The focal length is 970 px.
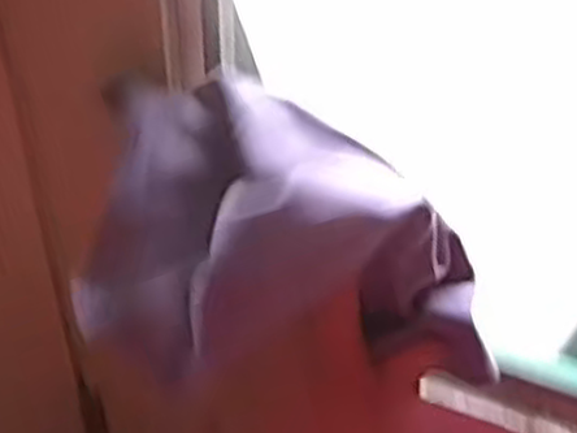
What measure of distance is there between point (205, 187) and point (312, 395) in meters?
0.115

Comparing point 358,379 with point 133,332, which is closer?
point 133,332

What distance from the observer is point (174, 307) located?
15.32 inches

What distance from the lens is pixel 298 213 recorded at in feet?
1.221

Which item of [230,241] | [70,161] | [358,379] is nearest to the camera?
[230,241]

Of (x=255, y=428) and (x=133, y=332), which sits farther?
(x=255, y=428)

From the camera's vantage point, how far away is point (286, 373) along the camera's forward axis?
44.8 cm

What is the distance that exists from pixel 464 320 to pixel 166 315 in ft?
0.437

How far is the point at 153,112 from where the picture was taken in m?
0.406

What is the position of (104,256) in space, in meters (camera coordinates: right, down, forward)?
(-0.074, 0.016, 0.399)

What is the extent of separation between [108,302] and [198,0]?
131mm

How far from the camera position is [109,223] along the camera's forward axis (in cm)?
39.9

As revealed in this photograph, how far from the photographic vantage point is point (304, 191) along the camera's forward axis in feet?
1.220

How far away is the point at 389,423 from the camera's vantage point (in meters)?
0.468

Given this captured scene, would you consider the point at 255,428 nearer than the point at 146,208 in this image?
No

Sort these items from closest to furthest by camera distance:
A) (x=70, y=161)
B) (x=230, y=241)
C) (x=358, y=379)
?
(x=230, y=241)
(x=358, y=379)
(x=70, y=161)

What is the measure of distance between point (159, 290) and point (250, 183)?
0.182ft

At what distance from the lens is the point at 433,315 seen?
1.421ft

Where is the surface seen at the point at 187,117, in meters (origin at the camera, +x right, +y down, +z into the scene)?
(-0.043, -0.042, 0.416)

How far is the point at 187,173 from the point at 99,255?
48mm

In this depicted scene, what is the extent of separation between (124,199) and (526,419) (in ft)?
0.755

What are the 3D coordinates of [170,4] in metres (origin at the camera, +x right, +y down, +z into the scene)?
(-0.049, -0.088, 0.408)

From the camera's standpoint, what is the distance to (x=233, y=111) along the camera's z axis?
401 millimetres
